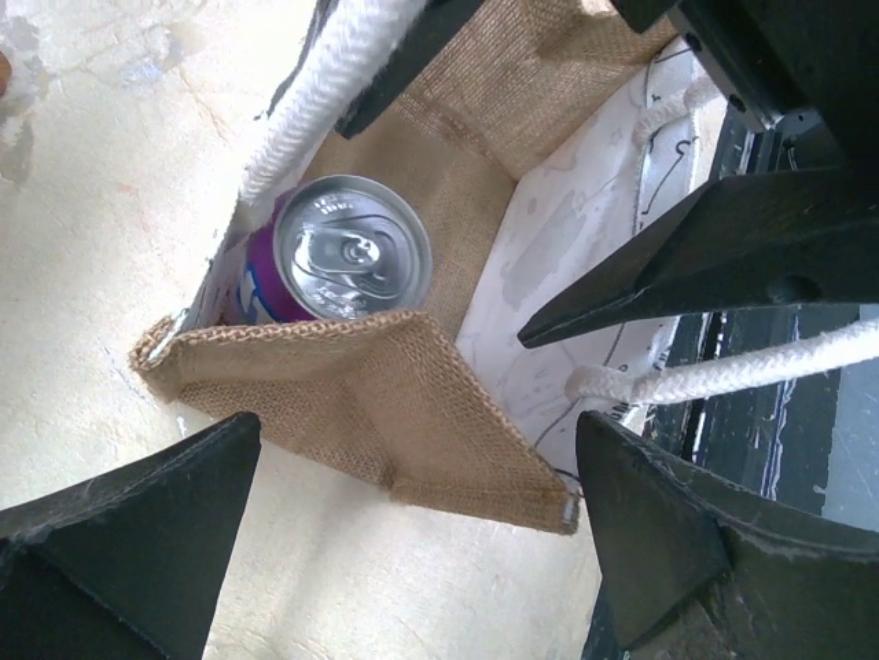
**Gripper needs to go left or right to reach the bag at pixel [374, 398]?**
Left

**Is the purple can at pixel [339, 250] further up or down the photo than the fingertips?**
Up

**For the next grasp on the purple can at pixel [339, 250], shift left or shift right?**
Left

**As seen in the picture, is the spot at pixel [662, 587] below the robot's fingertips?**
Yes

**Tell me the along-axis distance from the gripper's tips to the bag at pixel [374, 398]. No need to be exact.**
4 cm

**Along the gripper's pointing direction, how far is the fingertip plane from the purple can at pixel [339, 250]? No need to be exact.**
5 cm

